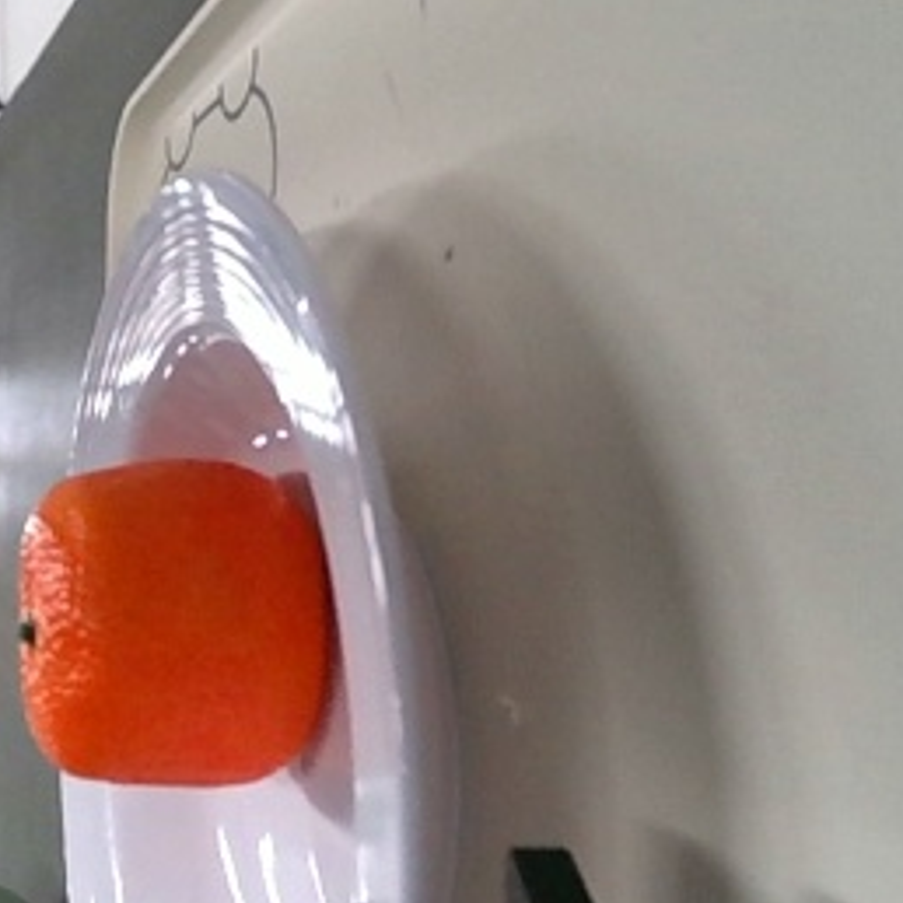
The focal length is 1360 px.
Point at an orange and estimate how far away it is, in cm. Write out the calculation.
Location: (173, 572)
Opposite edges: (176, 460), (176, 782)
Apparent span = 782 - 460 = 322 px
Real span ≈ 6.1 cm
Distance = focal length × real span / apparent span = 1360 × 6.1 / 322 = 25.8 cm
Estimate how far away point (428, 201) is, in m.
0.238
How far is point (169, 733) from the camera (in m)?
0.249
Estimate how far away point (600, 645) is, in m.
0.184
